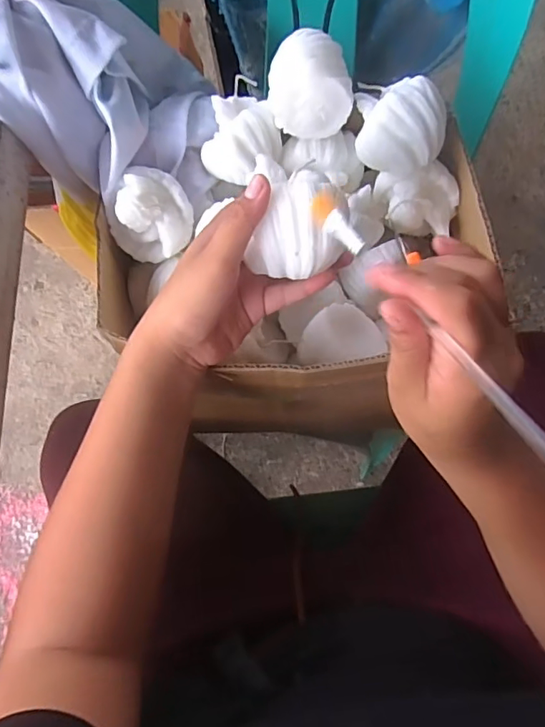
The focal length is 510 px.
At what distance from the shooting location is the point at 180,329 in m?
0.30

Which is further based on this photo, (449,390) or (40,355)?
(40,355)

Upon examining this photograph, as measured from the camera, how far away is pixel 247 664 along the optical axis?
34.6cm

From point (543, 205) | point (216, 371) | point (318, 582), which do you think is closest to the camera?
point (216, 371)

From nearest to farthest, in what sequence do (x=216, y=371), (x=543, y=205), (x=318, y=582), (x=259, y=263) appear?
(x=259, y=263) → (x=216, y=371) → (x=318, y=582) → (x=543, y=205)

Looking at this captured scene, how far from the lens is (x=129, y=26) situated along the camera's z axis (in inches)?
16.78

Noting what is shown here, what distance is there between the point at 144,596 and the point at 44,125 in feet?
1.13

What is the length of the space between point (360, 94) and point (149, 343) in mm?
258

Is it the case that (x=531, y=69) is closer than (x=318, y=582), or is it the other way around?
(x=318, y=582)

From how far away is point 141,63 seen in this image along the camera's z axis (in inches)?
17.46

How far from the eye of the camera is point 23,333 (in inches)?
42.86

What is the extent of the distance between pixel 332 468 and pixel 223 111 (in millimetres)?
727

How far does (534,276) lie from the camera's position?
1.07 meters

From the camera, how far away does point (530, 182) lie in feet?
3.56

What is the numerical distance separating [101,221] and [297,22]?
30.8cm

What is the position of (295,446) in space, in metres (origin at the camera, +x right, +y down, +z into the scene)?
(0.046, 0.164, 1.004)

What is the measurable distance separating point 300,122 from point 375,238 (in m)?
0.11

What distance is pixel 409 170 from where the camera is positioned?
39.2cm

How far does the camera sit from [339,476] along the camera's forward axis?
3.213 ft

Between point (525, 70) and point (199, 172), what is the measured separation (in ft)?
3.59

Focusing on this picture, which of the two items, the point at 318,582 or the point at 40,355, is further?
the point at 40,355

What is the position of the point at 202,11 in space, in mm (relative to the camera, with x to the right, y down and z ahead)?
(-113, -571, 828)

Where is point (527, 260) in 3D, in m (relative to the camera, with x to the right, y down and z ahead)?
(0.538, -0.218, 1.078)
